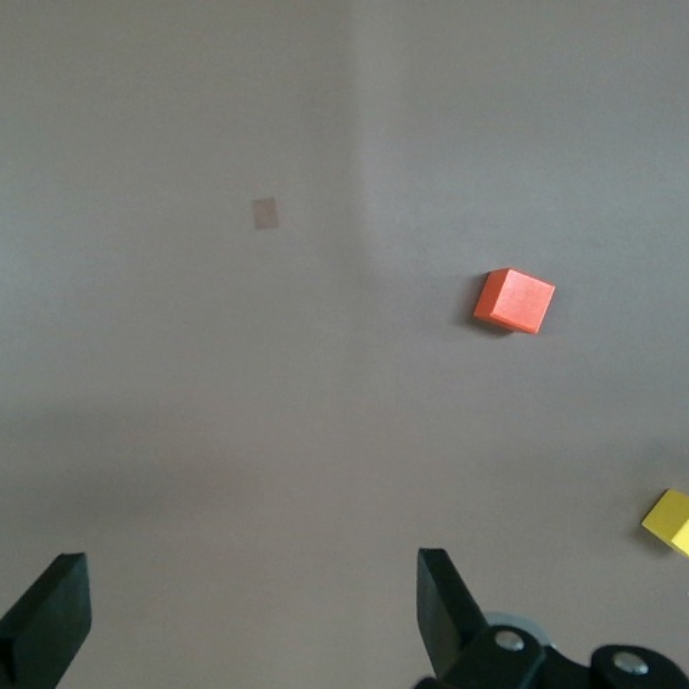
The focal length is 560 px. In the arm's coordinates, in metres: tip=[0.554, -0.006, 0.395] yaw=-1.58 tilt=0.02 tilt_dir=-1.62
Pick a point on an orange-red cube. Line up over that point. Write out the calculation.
Orange-red cube: at (514, 297)
Going straight down, the gripper lands at: (274, 377)
Offset right in the picture ≈ 0.227 m
Offset up in the picture ≈ 0.076 m
Picture right, in the arm's axes = (cos(yaw), sin(yaw)) = (cos(-1.58), sin(-1.58)) = (-0.009, -1.000)
Picture up, in the arm's axes = (-sin(yaw), cos(yaw)) = (1.000, -0.009)
Move = offset right · picture right + offset up · picture up = 0.227 · (-0.009, -1.000) + 0.076 · (1.000, -0.009) = (0.074, -0.228) m
Goal = tip + move = (0.554, -0.006) + (0.074, -0.228) = (0.628, -0.234) m
Distance to move = √(0.074² + (-0.228)²) = 0.240 m
Lined up already (within 0.02 m)? 0.240 ≥ 0.02, so no
